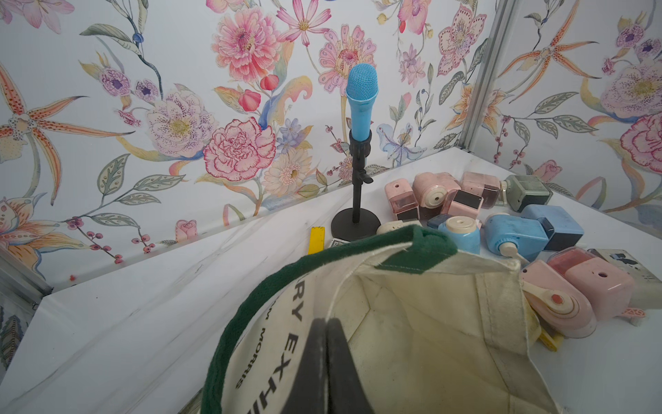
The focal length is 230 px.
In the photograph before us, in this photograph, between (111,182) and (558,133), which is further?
(558,133)

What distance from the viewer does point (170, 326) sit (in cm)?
37.3

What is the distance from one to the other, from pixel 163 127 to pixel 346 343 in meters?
0.489

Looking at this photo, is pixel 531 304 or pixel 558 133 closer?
pixel 531 304

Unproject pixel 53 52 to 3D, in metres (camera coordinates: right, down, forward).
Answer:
(-0.383, -0.195, 0.322)

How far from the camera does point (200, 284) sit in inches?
16.90

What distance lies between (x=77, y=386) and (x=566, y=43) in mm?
1109

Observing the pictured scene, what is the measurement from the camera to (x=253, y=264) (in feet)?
1.502

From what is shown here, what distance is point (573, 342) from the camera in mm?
333

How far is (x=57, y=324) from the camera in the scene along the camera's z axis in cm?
38.5

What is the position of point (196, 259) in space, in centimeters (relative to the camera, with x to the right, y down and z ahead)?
(-27.0, 11.0, 47.5)

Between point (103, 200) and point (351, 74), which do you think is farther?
point (103, 200)

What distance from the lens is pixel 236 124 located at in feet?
1.552

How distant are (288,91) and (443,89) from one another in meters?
0.475

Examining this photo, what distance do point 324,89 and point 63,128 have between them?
456mm

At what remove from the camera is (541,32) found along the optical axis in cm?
58.3

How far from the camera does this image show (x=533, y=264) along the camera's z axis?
353 millimetres
